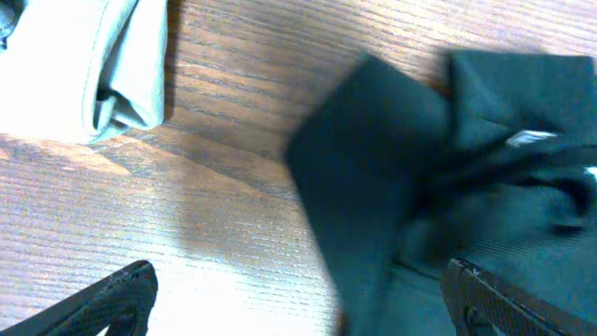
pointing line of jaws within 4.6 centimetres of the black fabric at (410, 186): No
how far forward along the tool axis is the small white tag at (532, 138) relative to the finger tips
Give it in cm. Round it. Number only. 13
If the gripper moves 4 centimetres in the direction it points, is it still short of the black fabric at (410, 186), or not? Yes
